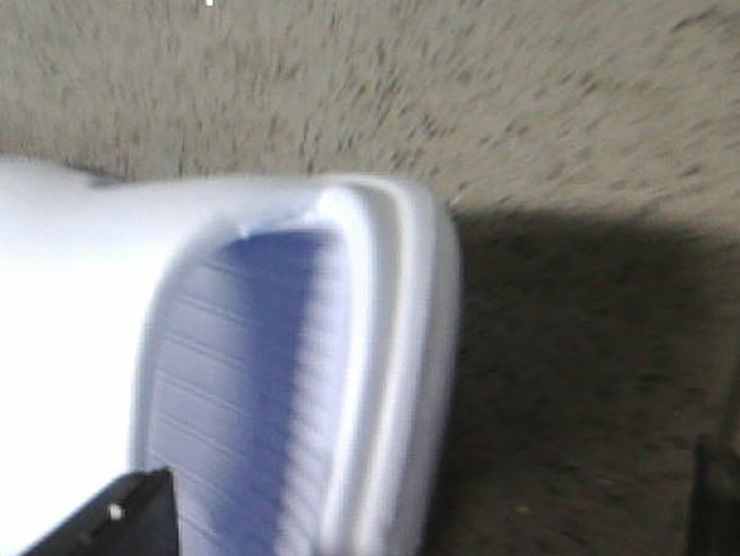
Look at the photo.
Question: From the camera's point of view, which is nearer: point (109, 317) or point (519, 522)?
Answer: point (109, 317)

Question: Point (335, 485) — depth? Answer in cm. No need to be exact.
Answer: about 12cm

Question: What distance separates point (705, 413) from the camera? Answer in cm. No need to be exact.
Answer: about 17cm

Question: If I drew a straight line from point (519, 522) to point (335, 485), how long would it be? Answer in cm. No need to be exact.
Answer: about 8cm

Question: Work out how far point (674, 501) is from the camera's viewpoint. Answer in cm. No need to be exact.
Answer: about 17cm

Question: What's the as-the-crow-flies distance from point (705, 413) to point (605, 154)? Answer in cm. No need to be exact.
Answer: about 6cm

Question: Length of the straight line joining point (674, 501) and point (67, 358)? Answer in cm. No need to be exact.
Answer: about 11cm

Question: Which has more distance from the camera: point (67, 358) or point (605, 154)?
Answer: point (605, 154)

